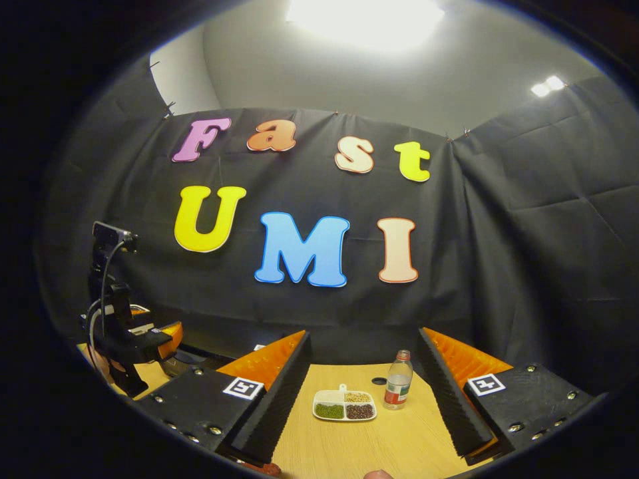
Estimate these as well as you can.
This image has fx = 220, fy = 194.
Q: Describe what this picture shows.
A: A wide-angle view past two black and orange gripper jaws shows a wooden table with a bottle and a divided white dish of small grain-like pieces, in front of a black curtain with colourful letters reading "Fast UMI".
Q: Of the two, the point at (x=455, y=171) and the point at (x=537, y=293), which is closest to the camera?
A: The point at (x=537, y=293) is closer.
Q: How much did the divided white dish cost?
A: The photo doesn't show what the dish cost, so I can't tell.
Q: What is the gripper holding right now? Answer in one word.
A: Nothing
